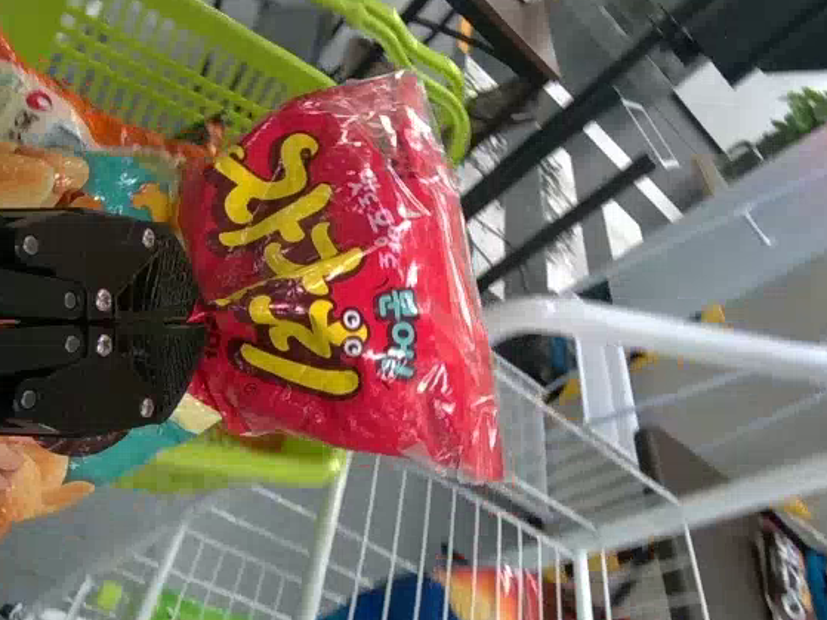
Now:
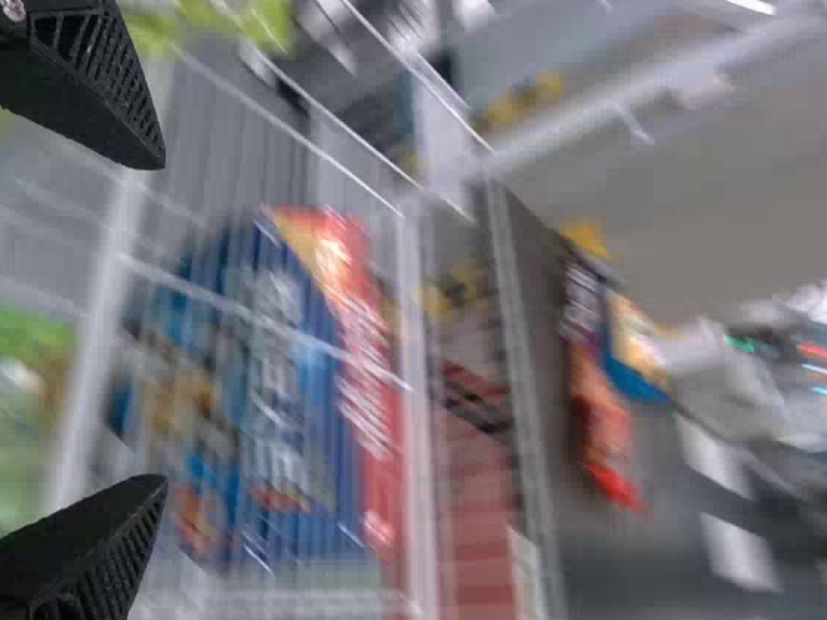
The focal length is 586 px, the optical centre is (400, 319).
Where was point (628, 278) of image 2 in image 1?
out of view
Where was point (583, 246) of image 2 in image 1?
[785, 504]
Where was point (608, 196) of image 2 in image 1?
[804, 443]
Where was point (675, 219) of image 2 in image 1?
out of view
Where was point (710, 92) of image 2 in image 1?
out of view
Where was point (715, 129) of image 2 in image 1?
out of view
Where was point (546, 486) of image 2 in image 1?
out of view
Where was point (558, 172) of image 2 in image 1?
[737, 413]
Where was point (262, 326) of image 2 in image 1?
out of view
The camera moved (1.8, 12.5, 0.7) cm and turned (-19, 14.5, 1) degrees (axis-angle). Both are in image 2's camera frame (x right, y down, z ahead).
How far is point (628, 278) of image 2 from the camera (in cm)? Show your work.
Same point in image 1: out of view, so can't triangulate
Depth by eye ≈ 181.7 cm
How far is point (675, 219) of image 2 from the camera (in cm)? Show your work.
Same point in image 1: out of view, so can't triangulate
Depth by eye ≈ 159.5 cm
